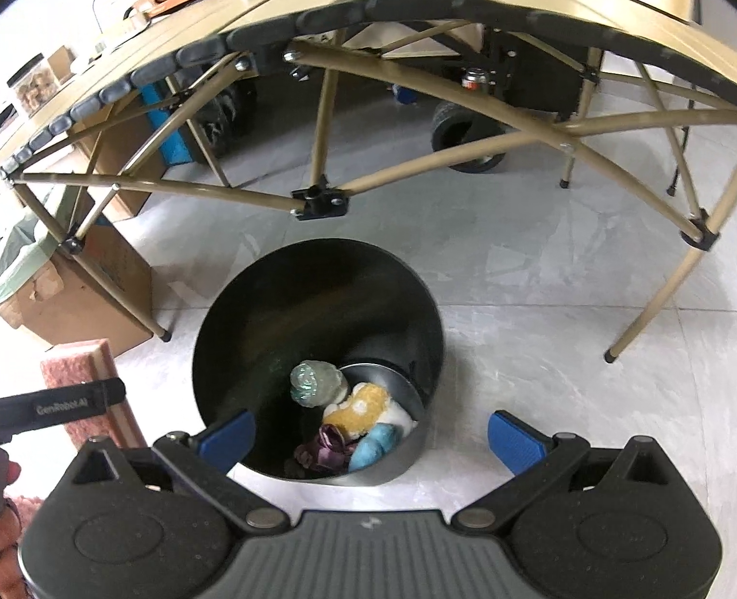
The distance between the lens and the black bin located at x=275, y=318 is 0.395 m.
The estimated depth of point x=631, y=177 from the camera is 0.222 m.
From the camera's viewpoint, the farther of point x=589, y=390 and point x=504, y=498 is point x=589, y=390.
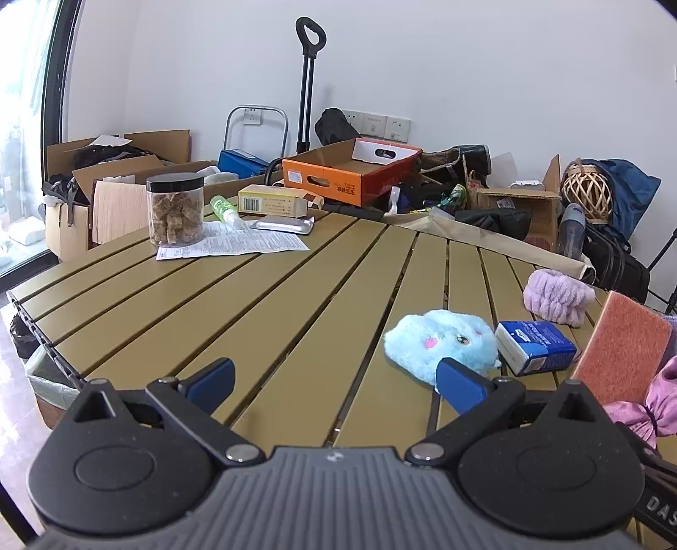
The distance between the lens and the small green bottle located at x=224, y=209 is 0.489 m.
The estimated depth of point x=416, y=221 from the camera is 0.620 m.
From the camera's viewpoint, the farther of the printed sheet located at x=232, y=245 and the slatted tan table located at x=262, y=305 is the printed sheet.
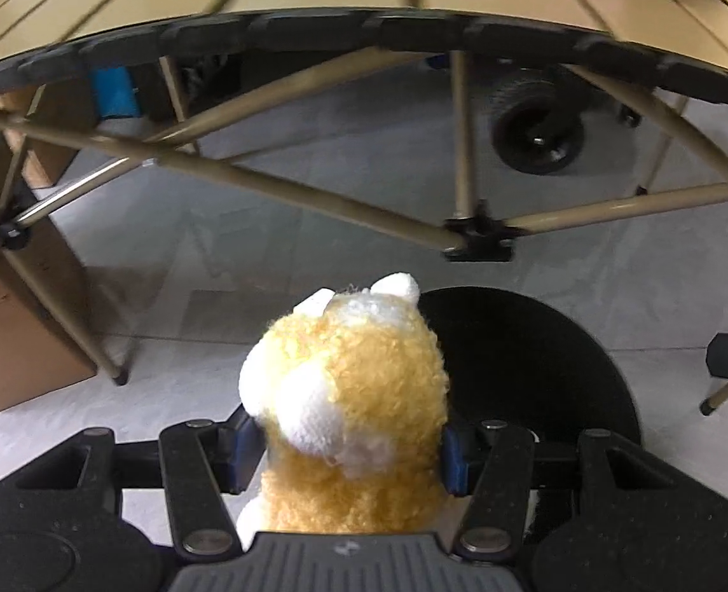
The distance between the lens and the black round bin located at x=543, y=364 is 0.345 m.
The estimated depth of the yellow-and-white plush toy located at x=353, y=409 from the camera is 0.100 m.
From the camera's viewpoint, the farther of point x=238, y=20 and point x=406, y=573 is point x=238, y=20.
